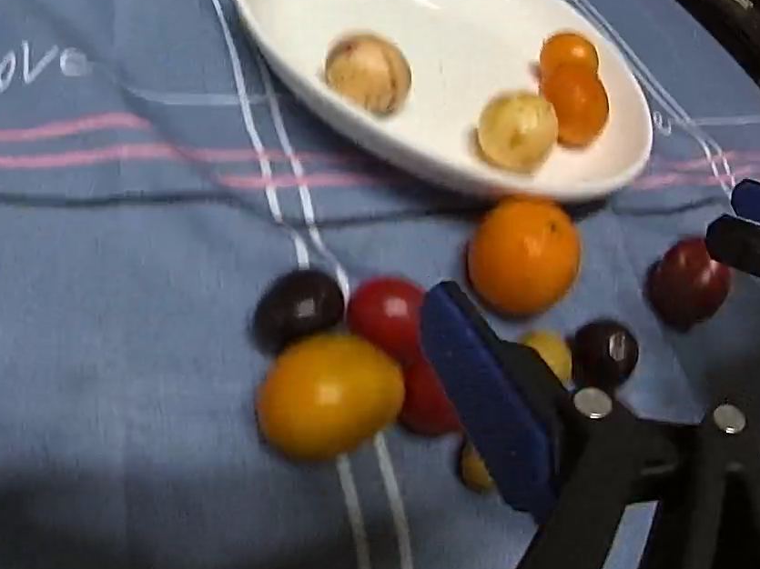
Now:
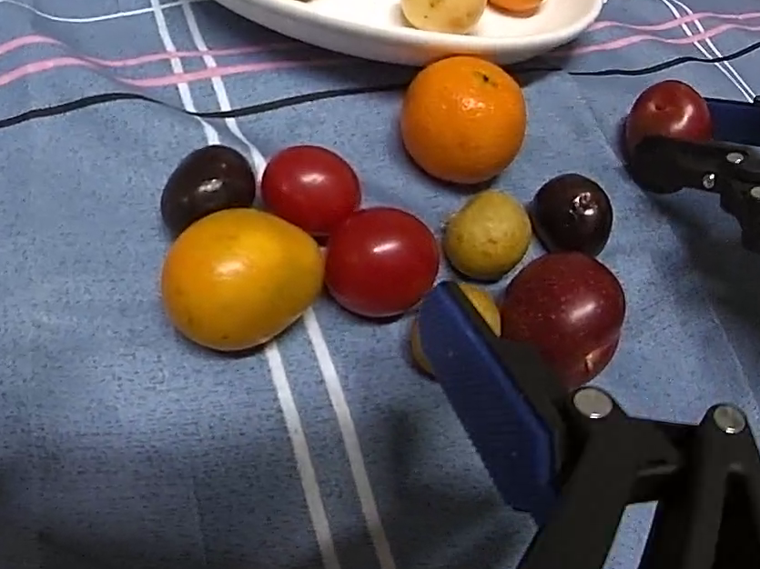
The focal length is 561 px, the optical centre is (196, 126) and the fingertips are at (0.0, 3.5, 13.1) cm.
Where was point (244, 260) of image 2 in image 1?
[343, 391]
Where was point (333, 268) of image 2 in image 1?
[409, 395]
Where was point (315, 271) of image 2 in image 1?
[398, 399]
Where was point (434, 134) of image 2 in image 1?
[502, 273]
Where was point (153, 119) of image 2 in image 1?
[245, 226]
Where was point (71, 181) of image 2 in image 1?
[162, 278]
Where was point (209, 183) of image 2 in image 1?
[307, 306]
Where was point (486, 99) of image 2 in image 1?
[551, 247]
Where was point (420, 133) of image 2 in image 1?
[489, 271]
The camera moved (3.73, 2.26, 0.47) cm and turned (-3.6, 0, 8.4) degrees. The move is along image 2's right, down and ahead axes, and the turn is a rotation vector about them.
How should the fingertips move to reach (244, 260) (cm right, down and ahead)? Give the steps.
Same point in image 1: (343, 391)
Lens distortion: too large to triangulate
Depth ≈ 12.9 cm
Right of the camera = (x - centre x) · depth / focal length = (244 - 196) · 12.9 / 561 = 1.1 cm
Down from the camera = (y - centre y) · depth / focal length = (260 - 126) · 12.9 / 561 = 3.1 cm
From the fingertips = (right, down, depth) - fingertips = (1.1, 3.1, 12.9) - (0.0, 3.5, 13.1) = (1.1, -0.4, -0.2) cm
Between the fingers? yes
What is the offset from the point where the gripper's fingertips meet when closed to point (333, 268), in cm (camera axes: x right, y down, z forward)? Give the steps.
Same point in image 1: (409, 395)
Lens distortion: too large to triangulate
Depth ≈ 14.5 cm
Right of the camera ≈ 3.7 cm
Down from the camera ≈ 3.8 cm
From the fingertips = (right, down, depth) - fingertips = (3.7, 3.8, 14.5) - (0.0, 3.5, 13.1) = (3.7, 0.3, 1.4) cm
Between the fingers? maybe
